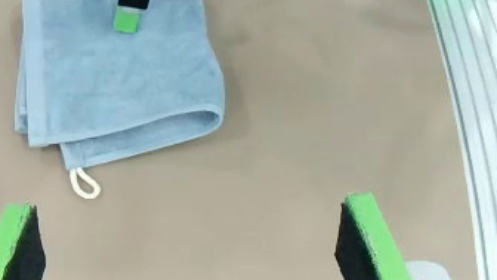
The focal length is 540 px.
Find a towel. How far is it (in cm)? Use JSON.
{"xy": [107, 94], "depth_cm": 50.2}
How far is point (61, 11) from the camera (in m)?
0.54
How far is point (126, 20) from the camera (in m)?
0.50
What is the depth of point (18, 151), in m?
0.47
